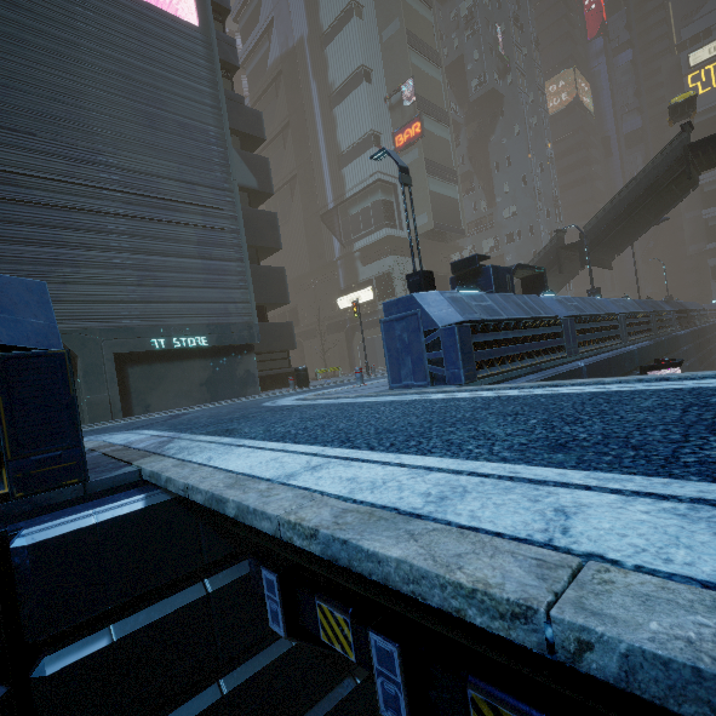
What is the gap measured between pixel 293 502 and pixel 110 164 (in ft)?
52.3

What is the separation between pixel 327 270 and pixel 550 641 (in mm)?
45212

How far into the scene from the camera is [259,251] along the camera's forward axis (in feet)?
70.0

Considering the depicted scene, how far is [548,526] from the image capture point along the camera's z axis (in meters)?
1.40

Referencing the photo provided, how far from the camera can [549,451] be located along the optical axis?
2257 mm

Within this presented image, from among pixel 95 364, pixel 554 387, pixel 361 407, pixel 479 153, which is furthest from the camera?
pixel 479 153

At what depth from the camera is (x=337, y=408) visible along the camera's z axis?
642 centimetres

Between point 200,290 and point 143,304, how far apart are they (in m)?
2.12

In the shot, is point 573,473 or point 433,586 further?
point 573,473

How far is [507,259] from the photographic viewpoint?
48.5 meters

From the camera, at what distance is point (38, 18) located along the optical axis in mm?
12703

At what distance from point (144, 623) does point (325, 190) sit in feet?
141

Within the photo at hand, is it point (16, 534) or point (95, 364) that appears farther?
point (95, 364)

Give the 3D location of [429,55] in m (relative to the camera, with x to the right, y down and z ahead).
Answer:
(7.04, -29.65, 38.59)

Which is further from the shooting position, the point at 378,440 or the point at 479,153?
the point at 479,153

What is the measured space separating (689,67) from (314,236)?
75405 millimetres

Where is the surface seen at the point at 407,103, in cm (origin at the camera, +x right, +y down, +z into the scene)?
(463, -2351, 3636)

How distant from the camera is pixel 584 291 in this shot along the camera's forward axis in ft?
218

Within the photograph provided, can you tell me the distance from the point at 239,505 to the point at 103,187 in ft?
49.8

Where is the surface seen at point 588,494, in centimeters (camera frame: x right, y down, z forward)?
(95, 57, 157)

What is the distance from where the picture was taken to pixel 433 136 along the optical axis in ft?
124

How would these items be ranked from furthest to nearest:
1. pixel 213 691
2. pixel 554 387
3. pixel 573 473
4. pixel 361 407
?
pixel 361 407
pixel 554 387
pixel 213 691
pixel 573 473

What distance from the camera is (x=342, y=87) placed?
38595 millimetres
